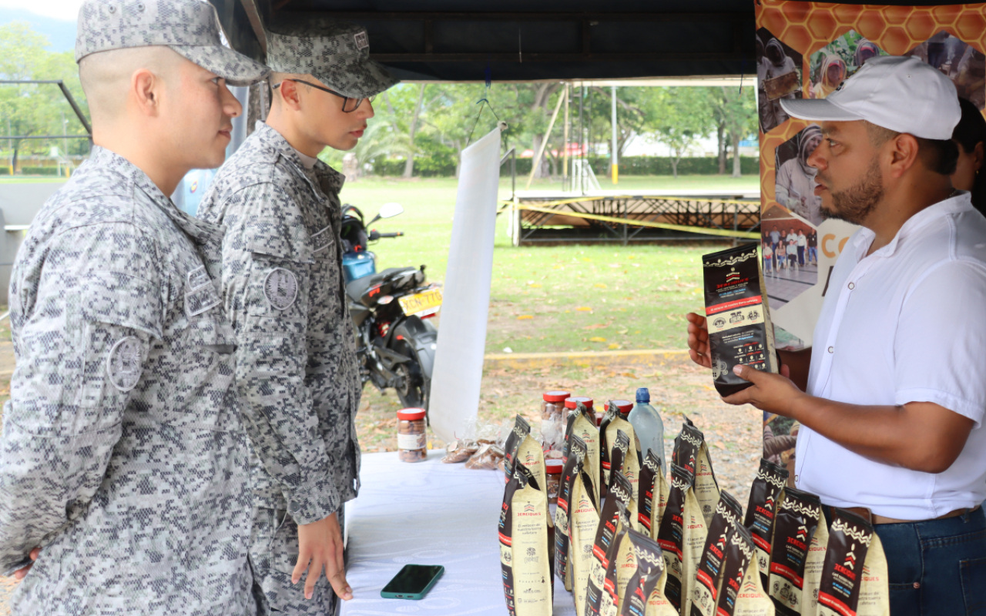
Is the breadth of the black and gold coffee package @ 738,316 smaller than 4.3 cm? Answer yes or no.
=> no
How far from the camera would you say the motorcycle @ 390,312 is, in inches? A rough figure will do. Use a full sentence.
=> The depth of the motorcycle @ 390,312 is 193 in.
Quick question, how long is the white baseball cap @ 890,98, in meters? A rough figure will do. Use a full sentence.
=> Measured end to end, the white baseball cap @ 890,98 is approximately 0.29 m.
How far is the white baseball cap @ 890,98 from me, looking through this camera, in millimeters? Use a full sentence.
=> Relative to the camera, the white baseball cap @ 890,98 sits at a depth of 1569 mm.
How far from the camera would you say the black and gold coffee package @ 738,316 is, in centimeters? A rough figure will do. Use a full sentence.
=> The estimated depth of the black and gold coffee package @ 738,316 from the camera is 160 cm.
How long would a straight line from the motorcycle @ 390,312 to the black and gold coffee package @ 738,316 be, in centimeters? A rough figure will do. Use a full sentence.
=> Measured point to point, the motorcycle @ 390,312 and the black and gold coffee package @ 738,316 are 343 cm apart.
